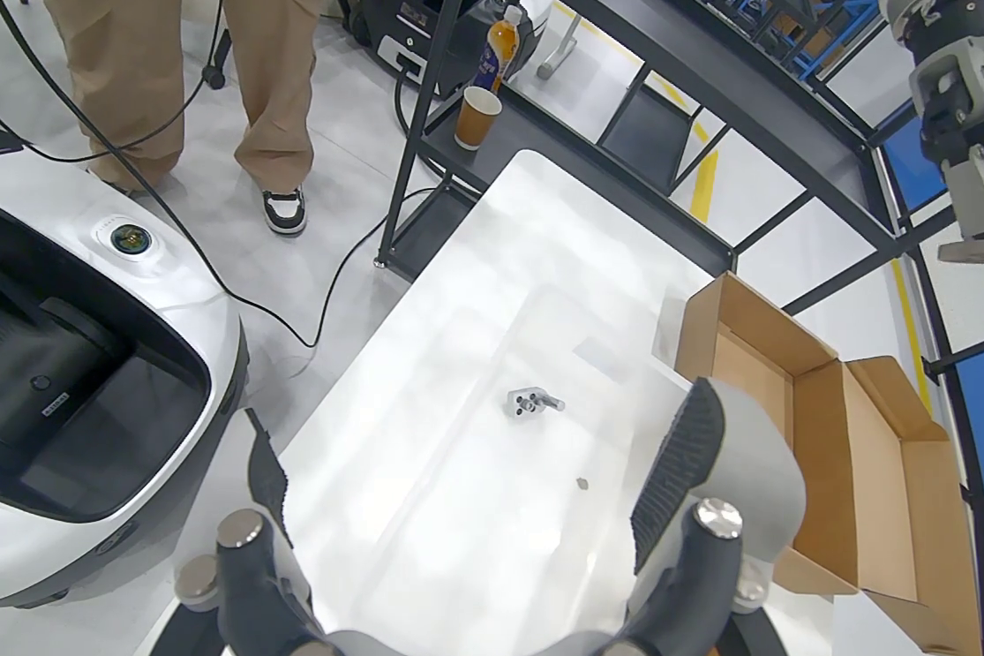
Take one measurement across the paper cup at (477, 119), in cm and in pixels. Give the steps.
Actual span ≈ 10.9 cm
Edges: (471, 150), (485, 88)
Span in the image = √((485 - 471)² + (150 - 88)²) = 64 px
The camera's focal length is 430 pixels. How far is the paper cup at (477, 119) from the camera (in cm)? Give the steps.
Depth = focal length · actual span / span in the image = 430 · 10.9 / 64 = 73.2 cm
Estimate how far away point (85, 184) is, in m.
0.556
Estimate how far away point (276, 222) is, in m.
0.986
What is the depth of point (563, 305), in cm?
41.9
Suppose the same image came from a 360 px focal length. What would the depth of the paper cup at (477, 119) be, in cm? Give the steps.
Depth = focal length · actual span / span in the image = 360 · 10.9 / 64 = 61.3 cm
